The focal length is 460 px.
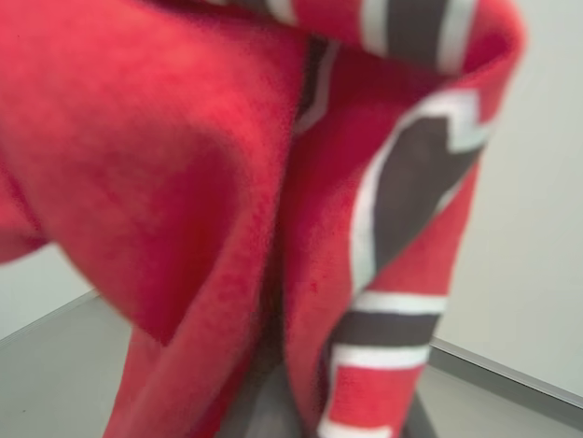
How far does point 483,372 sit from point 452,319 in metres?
0.14

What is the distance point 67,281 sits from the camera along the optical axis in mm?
762

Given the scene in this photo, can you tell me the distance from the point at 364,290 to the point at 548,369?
721mm

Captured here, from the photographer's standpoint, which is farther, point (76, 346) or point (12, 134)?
point (76, 346)

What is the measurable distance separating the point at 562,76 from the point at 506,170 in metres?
0.13

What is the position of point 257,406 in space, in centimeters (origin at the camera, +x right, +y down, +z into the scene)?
(-0.5, 2.7, 6.5)

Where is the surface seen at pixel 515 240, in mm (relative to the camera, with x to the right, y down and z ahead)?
(303, 30, 606)

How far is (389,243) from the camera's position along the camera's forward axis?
5.7 centimetres

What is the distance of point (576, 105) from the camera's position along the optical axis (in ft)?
1.68

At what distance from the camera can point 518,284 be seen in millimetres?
626

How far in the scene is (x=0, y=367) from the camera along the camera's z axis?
0.75 meters

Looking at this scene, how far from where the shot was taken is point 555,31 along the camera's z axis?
499mm

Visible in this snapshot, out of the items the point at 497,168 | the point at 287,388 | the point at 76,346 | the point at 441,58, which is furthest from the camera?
the point at 76,346

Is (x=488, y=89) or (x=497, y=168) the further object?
(x=497, y=168)

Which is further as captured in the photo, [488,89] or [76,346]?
[76,346]

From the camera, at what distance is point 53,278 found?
0.73 meters

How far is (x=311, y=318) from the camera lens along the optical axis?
0.06 metres

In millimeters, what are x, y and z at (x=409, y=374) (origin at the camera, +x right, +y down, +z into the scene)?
(16, 21, 60)

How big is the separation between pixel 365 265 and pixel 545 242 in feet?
2.04

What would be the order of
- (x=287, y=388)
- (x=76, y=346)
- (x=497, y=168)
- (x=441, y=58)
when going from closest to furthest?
(x=441, y=58)
(x=287, y=388)
(x=497, y=168)
(x=76, y=346)

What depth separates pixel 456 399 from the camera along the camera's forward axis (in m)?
0.71

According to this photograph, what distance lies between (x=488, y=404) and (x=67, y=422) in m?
0.64

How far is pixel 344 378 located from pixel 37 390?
0.80 meters
